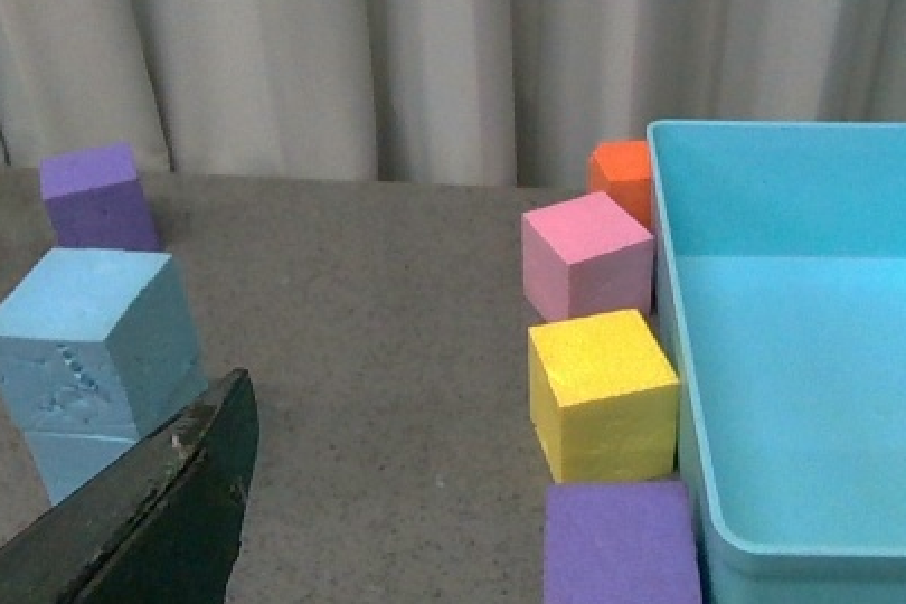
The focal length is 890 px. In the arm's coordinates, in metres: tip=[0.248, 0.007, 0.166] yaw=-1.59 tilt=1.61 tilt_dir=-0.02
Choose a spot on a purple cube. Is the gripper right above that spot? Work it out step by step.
Purple cube: pixel (620, 589)
Where the gripper would land: below the image
Error right in the image ≈ 0.018 m
Error up in the image ≈ 0.140 m
Image right, in the arm's axes = (cos(yaw), sin(yaw)) = (cos(-1.59), sin(-1.59)) = (-0.019, -1.000)
Image up, in the arm's axes = (-sin(yaw), cos(yaw)) = (1.000, -0.019)
Move = error right × image right + error up × image up = 0.018 × (-0.019, -1.000) + 0.140 × (1.000, -0.019) = (0.140, -0.021) m
New position = tip + move = (0.248, 0.007) + (0.140, -0.021) = (0.388, -0.014) m
Length of the move = √(0.140² + (-0.021)²) = 0.142 m
Lined up (within 0.02 m)? 0.142 ≥ 0.02, so no
